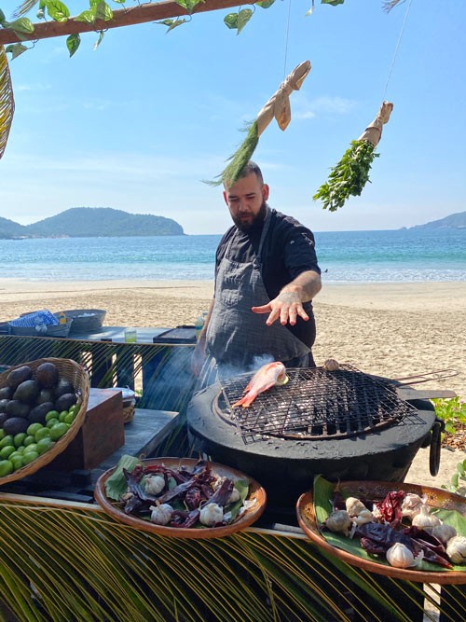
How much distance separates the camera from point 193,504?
5.79ft

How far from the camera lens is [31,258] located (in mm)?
53500

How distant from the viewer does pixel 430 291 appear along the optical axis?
21.1 m

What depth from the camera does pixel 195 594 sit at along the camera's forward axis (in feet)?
6.16

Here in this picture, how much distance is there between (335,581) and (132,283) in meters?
26.6

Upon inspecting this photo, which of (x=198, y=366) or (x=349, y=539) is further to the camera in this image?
(x=198, y=366)

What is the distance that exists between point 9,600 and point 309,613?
1.29m

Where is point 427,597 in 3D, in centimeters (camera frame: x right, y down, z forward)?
(67, 98, 150)

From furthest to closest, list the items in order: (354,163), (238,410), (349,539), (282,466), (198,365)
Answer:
(198,365), (354,163), (238,410), (282,466), (349,539)

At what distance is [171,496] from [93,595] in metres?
0.86

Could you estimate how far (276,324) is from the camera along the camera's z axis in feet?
9.57

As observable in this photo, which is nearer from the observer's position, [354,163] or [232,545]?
[232,545]

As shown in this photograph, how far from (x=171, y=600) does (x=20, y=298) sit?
20.0 metres

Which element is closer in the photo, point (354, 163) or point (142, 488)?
point (142, 488)

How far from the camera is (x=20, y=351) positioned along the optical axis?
4941mm

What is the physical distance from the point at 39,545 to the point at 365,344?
8.61m

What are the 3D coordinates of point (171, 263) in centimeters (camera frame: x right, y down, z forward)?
(-629, -482, 4412)

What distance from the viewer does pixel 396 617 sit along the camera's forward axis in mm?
1649

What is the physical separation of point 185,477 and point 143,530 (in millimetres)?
383

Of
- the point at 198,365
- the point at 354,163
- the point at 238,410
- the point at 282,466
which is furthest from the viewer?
the point at 198,365

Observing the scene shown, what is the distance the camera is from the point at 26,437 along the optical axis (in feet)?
7.07

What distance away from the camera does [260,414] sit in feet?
7.26

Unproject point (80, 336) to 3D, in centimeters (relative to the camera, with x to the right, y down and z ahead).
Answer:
(-196, 32, 559)
